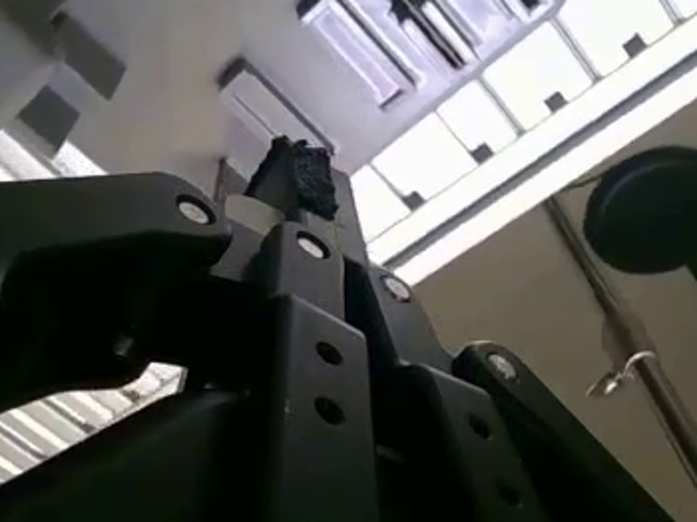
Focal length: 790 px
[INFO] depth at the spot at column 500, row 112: 362 mm.
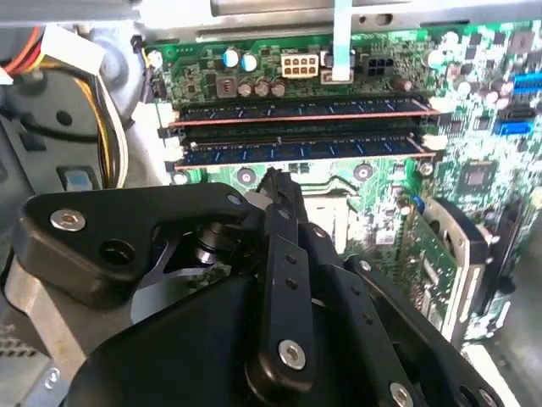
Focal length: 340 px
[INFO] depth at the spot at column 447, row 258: 169 mm.
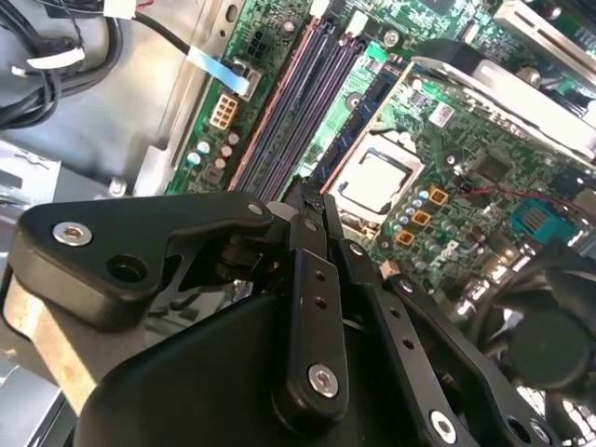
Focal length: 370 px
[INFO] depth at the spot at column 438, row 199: 249 mm.
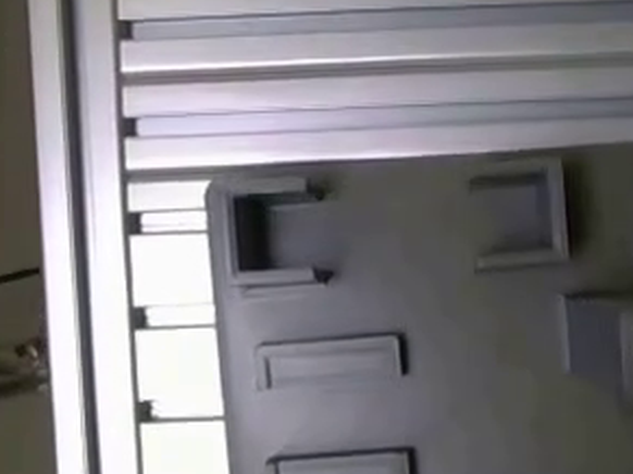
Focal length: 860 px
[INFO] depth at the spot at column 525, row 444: 338 mm.
